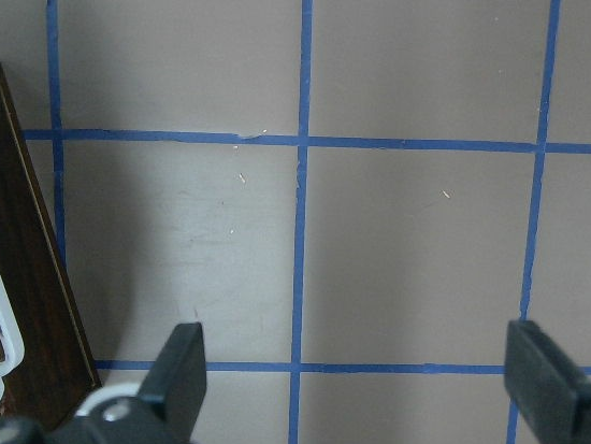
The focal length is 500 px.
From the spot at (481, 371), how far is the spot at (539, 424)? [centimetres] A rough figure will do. Estimated: 45 centimetres.
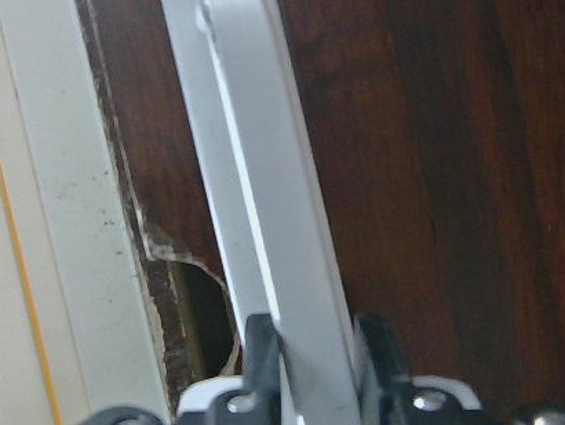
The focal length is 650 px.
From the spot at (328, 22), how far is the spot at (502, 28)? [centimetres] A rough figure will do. Estimated: 7 centimetres.
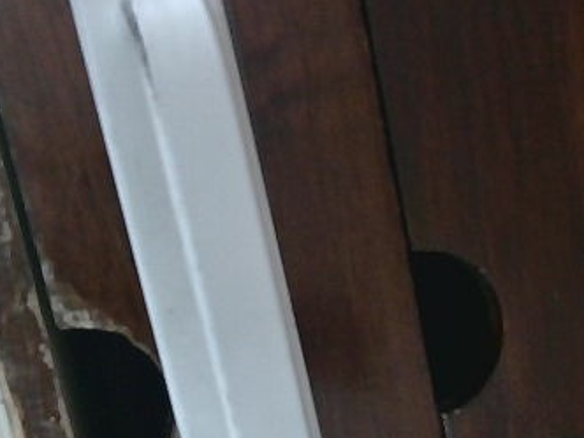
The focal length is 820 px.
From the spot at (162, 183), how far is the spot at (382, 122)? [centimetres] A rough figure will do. Estimated: 5 centimetres.
